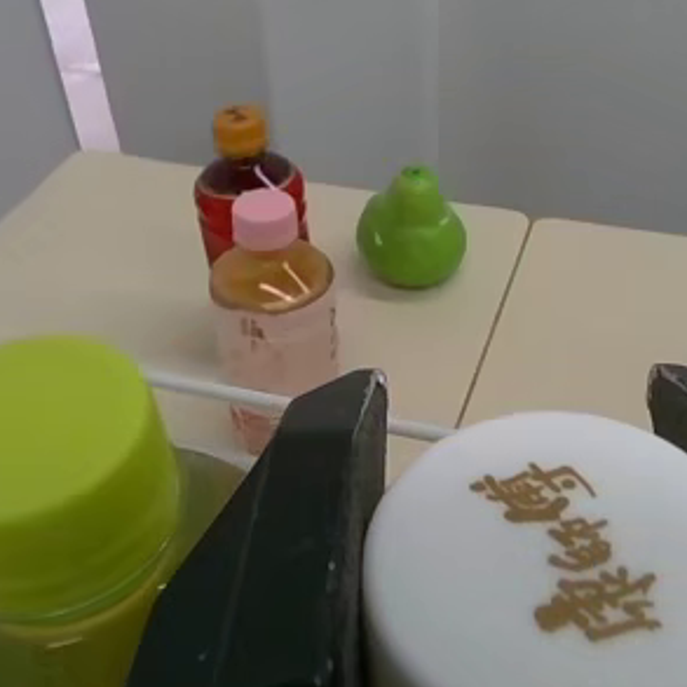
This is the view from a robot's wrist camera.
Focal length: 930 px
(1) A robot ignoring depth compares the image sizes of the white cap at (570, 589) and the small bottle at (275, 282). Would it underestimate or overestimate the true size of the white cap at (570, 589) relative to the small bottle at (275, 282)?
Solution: overestimate
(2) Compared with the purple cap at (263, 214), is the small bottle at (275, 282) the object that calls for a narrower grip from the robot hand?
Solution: no
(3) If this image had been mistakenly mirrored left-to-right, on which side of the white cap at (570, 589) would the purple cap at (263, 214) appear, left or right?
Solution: right
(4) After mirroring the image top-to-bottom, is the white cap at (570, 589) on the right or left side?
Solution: right
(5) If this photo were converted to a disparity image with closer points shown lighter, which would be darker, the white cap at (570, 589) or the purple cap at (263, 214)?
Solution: the purple cap
